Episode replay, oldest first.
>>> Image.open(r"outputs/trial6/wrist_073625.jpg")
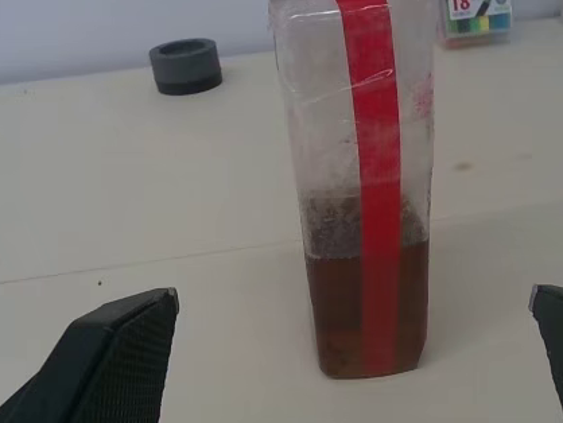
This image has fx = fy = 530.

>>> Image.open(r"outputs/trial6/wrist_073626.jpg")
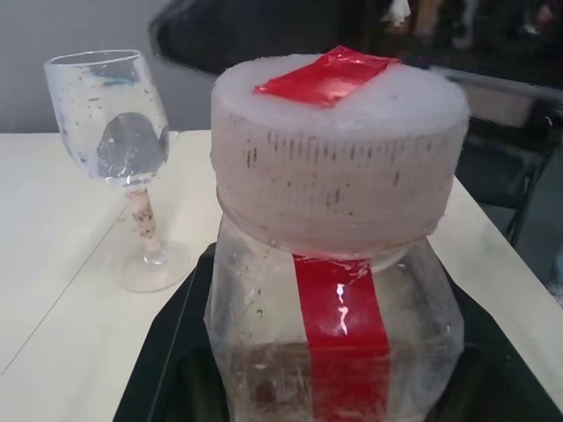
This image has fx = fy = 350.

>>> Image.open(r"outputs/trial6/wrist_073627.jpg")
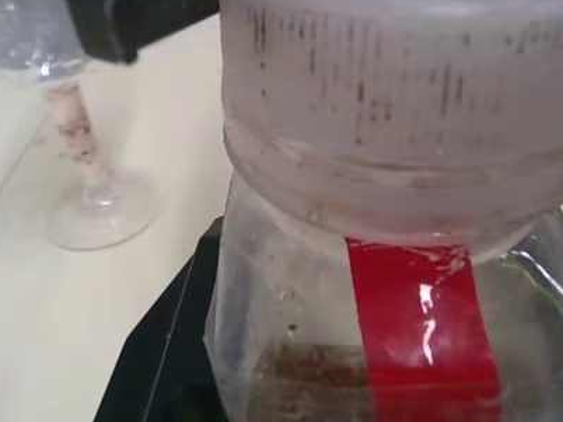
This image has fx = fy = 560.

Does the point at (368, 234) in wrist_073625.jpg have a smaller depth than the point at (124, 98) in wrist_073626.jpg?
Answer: yes
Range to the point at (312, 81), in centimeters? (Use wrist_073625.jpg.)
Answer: 15.0 centimetres
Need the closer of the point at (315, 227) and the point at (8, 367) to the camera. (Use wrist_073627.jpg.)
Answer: the point at (315, 227)
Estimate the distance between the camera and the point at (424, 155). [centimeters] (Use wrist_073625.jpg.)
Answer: 15.9 centimetres
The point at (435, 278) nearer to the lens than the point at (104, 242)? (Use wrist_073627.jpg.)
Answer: yes
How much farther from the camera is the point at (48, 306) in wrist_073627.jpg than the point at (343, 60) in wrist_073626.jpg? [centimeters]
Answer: 21.7 centimetres
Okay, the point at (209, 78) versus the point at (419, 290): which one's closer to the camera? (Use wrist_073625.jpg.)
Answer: the point at (419, 290)
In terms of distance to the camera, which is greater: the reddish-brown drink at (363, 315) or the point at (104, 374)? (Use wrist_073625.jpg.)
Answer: the reddish-brown drink at (363, 315)
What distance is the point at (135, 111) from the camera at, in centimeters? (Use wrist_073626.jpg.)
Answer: 22.5 centimetres
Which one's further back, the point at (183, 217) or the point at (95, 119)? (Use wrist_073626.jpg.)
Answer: the point at (183, 217)
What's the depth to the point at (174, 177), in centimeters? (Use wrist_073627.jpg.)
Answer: 34.2 centimetres
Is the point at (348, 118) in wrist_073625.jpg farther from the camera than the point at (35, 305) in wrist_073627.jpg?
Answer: no
